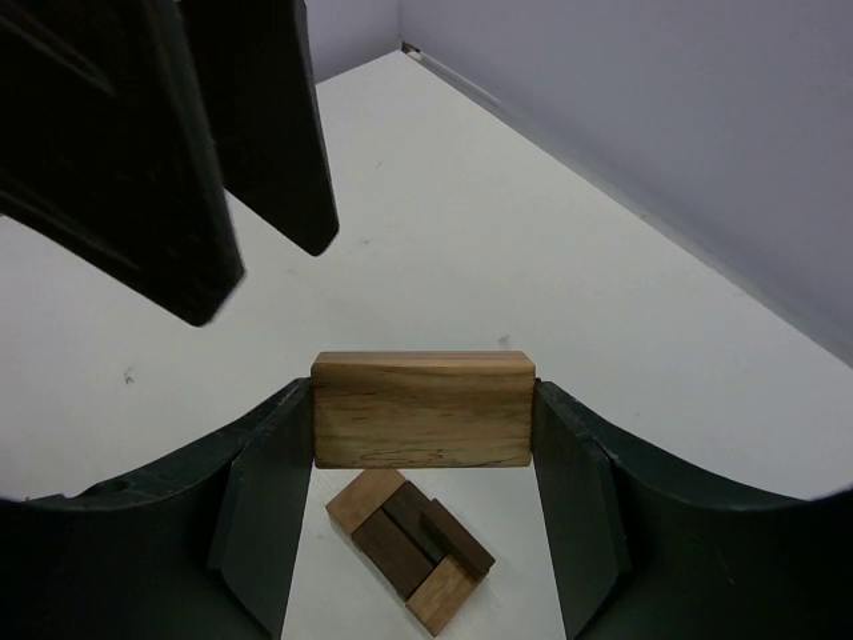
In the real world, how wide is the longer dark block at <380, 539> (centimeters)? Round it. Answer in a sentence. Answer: A grasp on the longer dark block at <380, 539> requires a jaw opening of about 3 cm.
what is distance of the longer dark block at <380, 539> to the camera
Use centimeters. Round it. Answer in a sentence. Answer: The longer dark block at <380, 539> sits 39 cm from the camera.
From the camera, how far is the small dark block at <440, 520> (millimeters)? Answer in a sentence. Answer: The camera sees the small dark block at <440, 520> at a depth of 368 mm.
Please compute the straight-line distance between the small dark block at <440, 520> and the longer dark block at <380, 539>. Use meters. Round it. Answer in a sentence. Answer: Taking depth into account, the small dark block at <440, 520> and the longer dark block at <380, 539> are 0.05 m apart.
